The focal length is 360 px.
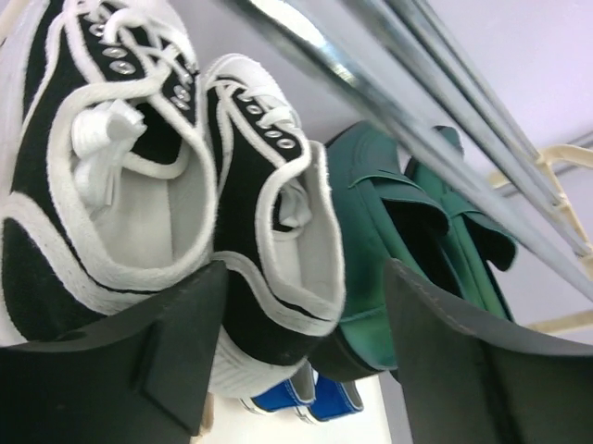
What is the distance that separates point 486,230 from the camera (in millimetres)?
315

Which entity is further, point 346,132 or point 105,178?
point 346,132

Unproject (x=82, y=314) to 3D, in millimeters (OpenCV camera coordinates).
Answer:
(-62, 26, 102)

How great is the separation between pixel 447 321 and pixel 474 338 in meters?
0.01

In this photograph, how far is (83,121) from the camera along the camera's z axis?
11.4 centimetres

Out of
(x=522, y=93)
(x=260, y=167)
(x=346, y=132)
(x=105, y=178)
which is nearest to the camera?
(x=105, y=178)

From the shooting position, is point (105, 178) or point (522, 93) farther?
point (522, 93)

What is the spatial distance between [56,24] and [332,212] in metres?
0.16

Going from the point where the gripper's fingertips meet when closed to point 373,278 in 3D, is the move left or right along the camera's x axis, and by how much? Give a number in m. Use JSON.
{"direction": "right", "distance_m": 0.046}

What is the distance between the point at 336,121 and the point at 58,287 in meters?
0.36

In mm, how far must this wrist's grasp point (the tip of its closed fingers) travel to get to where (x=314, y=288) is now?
25

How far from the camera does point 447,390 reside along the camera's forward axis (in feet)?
0.26

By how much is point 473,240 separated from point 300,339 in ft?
0.77

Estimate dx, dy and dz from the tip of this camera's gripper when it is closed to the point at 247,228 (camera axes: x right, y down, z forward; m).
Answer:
(-0.024, -0.017, 0.010)

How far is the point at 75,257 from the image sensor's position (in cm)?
10.0

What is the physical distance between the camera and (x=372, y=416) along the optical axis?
0.56m

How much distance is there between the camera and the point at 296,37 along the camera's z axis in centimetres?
7.4

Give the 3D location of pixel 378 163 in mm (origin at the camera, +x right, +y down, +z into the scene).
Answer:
(68, -53, 320)

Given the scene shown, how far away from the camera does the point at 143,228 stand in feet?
0.55

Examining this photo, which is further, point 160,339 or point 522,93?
point 522,93

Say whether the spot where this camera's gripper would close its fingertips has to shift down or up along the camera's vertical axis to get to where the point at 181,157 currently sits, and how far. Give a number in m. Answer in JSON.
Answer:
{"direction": "up", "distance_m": 0.050}

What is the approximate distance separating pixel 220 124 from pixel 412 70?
104mm

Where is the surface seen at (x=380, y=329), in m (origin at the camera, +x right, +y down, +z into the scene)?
(0.049, 0.066, 0.222)

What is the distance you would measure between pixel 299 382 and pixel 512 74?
0.40 m

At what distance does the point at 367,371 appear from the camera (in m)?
0.23

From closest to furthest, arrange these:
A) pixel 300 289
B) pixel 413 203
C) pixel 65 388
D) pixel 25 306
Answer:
pixel 65 388, pixel 25 306, pixel 300 289, pixel 413 203

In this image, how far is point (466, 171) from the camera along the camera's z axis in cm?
11.9
